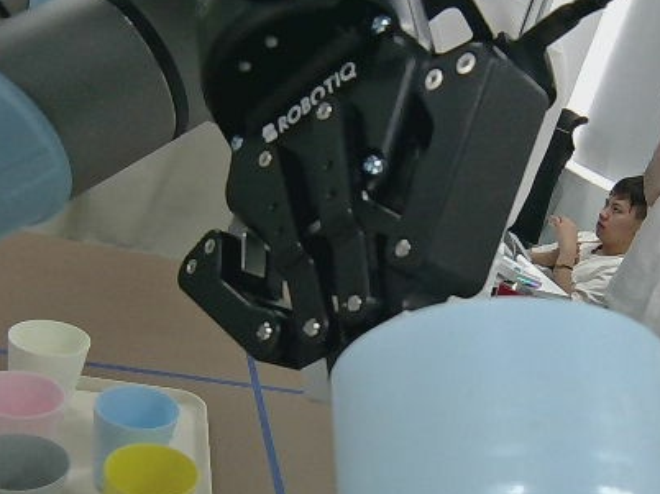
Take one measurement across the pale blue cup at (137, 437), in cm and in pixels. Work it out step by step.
True size ≈ 6.5 cm
Endpoints: (95, 436), (170, 438)
Size in the image = √((170 - 95)² + (438 - 436)²) = 75 px
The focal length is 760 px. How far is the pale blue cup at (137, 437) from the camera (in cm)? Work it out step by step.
Depth = focal length × true size / size in the image = 760 × 6.5 / 75 = 65.9 cm
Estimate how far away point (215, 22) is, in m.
0.232
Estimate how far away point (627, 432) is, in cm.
13.8
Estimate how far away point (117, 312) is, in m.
1.050
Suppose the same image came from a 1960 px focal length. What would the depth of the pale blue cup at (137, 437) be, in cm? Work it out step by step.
Depth = focal length × true size / size in the image = 1960 × 6.5 / 75 = 169.9 cm
